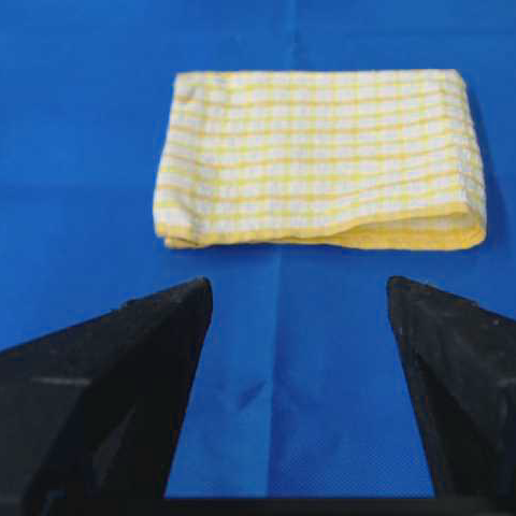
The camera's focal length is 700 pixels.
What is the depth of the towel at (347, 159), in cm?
39.3
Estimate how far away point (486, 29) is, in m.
0.497
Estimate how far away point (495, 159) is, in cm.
41.1
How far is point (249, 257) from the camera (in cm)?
37.3
